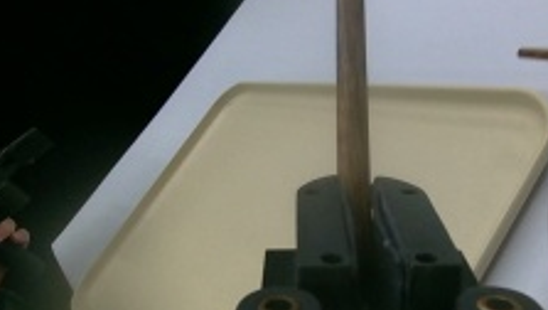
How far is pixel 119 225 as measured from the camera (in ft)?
1.878

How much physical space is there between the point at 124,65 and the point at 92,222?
2.705 feet

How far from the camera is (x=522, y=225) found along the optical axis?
226 mm

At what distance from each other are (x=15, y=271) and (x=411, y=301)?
21.21 inches

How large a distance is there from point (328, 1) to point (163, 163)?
0.244 m

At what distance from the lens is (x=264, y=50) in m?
0.585

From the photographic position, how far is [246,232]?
380 millimetres

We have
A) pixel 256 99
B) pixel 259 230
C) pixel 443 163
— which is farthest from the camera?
pixel 256 99

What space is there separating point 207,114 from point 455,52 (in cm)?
28.1

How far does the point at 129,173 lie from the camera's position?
0.657 m

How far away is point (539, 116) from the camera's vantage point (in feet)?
0.818

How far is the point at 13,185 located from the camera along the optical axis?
442 mm

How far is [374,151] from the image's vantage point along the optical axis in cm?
33.4

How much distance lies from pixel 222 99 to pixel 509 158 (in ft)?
1.131

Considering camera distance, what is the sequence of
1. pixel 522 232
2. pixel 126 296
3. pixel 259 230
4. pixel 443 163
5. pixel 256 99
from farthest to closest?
pixel 256 99 > pixel 126 296 > pixel 259 230 > pixel 443 163 > pixel 522 232

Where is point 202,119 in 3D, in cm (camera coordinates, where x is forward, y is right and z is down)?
(54.9, -7.1, -3.5)

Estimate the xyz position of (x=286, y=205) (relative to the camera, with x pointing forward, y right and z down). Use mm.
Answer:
(366, 9, 35)

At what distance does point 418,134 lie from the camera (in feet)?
1.024

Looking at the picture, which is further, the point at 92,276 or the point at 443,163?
the point at 92,276

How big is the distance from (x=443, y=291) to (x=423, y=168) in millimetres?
226

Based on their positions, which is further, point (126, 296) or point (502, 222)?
point (126, 296)

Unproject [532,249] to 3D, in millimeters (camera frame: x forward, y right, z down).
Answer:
(215, 109, 40)
